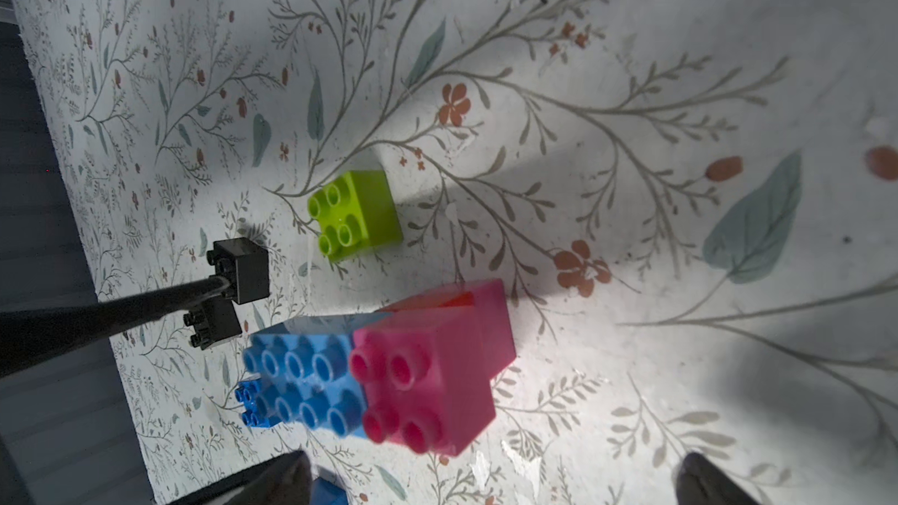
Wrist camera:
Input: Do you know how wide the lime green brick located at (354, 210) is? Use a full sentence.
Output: The physical width of the lime green brick located at (354, 210) comes out to 35 mm.
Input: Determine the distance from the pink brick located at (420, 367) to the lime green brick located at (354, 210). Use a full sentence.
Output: The actual distance between the pink brick located at (420, 367) and the lime green brick located at (354, 210) is close to 90 mm.
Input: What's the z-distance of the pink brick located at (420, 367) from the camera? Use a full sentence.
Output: The pink brick located at (420, 367) lies at roughly 92 mm from the camera.
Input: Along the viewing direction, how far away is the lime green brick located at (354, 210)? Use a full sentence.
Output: Looking through the camera, the lime green brick located at (354, 210) is about 158 mm away.
